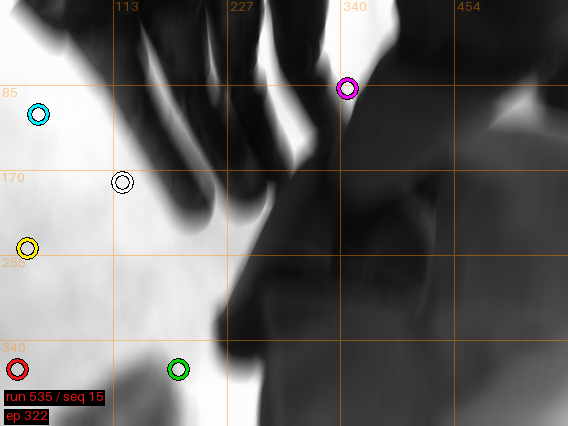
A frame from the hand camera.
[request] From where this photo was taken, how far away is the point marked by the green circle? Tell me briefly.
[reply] Close to 693 mm.
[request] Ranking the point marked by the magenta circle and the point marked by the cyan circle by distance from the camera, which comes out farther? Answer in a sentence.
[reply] It would be the point marked by the magenta circle.
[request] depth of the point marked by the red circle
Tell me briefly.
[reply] 599 mm from the camera.
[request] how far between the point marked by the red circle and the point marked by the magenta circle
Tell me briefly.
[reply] 920 mm
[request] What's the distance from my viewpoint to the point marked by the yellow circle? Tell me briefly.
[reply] Roughly 621 mm from the viewpoint.
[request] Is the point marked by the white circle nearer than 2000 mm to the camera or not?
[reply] Yes
